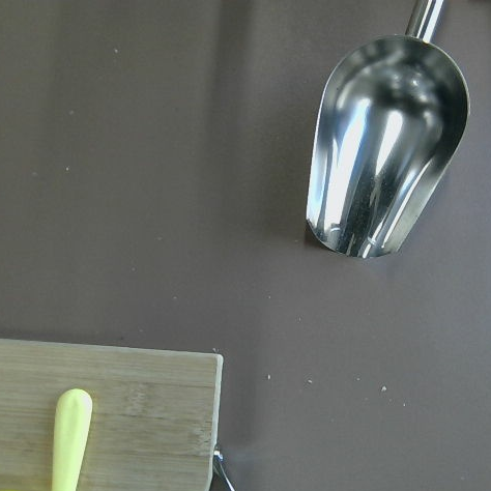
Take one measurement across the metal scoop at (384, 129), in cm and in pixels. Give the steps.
Real size ≈ 16.9 cm
Endpoints: (326, 245), (435, 28)
Size in pixels = √((435 - 326)² + (245 - 28)²) = 243 px
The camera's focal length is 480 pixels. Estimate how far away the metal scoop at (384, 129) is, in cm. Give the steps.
Distance = focal length · real size / size in pixels = 480 · 16.9 / 243 = 33.4 cm
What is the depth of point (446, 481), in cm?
33.0
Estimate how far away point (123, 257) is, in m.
0.344
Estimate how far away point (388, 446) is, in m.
0.332
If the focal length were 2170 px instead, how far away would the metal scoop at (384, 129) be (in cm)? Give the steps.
Distance = focal length · real size / size in pixels = 2170 · 16.9 / 243 = 150.9 cm
